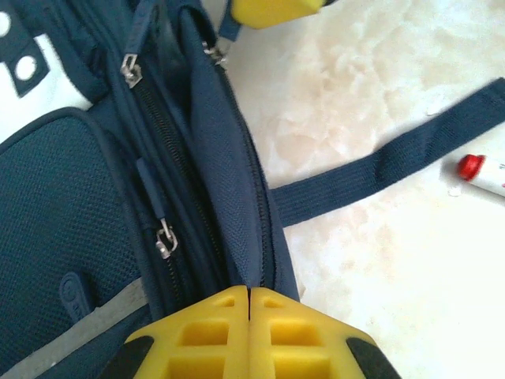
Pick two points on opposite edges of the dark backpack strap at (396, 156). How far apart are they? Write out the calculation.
Real size: about 2.3 cm
Edge pixels: (389, 142), (405, 176)
Size in the image = sqrt((405 - 389)^2 + (176 - 142)^2) = 38 px
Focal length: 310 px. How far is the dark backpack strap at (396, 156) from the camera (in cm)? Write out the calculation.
Depth = focal length * real size / size in the image = 310 * 2.3 / 38 = 18.8 cm
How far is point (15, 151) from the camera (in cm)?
15.9
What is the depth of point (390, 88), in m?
0.198
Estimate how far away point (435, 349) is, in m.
0.164
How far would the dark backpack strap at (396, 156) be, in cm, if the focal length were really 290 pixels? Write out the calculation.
Depth = focal length * real size / size in the image = 290 * 2.3 / 38 = 17.6 cm
